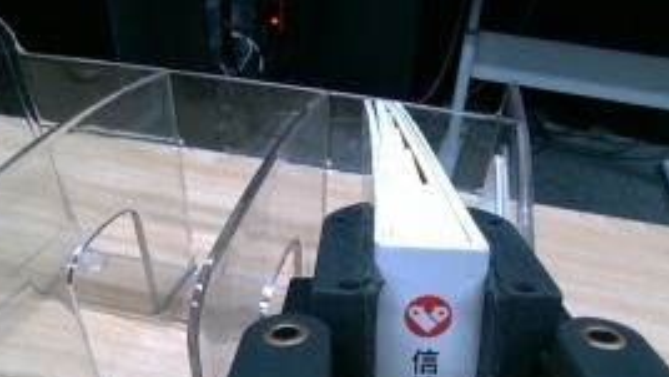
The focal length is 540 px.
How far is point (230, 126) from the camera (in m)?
0.26
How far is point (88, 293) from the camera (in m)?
0.31
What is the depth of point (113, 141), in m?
0.22
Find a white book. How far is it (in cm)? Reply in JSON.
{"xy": [430, 245], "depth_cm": 8.1}
